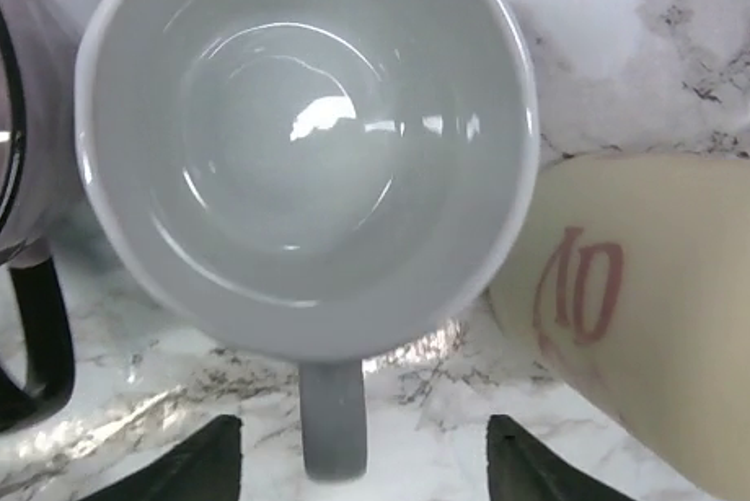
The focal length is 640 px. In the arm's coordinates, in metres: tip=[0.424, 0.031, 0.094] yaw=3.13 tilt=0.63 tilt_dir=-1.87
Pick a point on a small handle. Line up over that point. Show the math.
Small handle: pixel (331, 399)
Spot straight below the gripper: (362, 428)
Offset right in the picture ≈ -0.007 m
Offset up in the picture ≈ 0.008 m
Picture right, in the arm's axes = (cos(yaw), sin(yaw)) = (cos(3.13), sin(3.13)) = (-1.000, 0.012)
Picture up, in the arm's axes = (-sin(yaw), cos(yaw)) = (-0.012, -1.000)
Move = offset right × picture right + offset up × picture up = -0.007 × (-1.000, 0.012) + 0.008 × (-0.012, -1.000) = (0.007, -0.008) m
New position = tip + move = (0.424, 0.031) + (0.007, -0.008) = (0.431, 0.023) m
Length of the move = √(0.007² + (-0.008)²) = 0.011 m
Already lined up (within 0.02 m)? 0.011 < 0.02, so yes
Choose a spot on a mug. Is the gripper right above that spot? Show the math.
Mug: pixel (307, 123)
Spot straight below the gripper: (362, 428)
Offset right in the picture ≈ -0.003 m
Offset up in the picture ≈ 0.073 m
Picture right, in the arm's axes = (cos(yaw), sin(yaw)) = (cos(3.13), sin(3.13)) = (-1.000, 0.012)
Picture up, in the arm's axes = (-sin(yaw), cos(yaw)) = (-0.012, -1.000)
Move = offset right × picture right + offset up × picture up = -0.003 × (-1.000, 0.012) + 0.073 × (-0.012, -1.000) = (0.002, -0.073) m
New position = tip + move = (0.424, 0.031) + (0.002, -0.073) = (0.426, -0.042) m
Length of the move = √(0.002² + (-0.073)²) = 0.073 m
Lined up (within 0.02 m)? 0.073 ≥ 0.02, so no
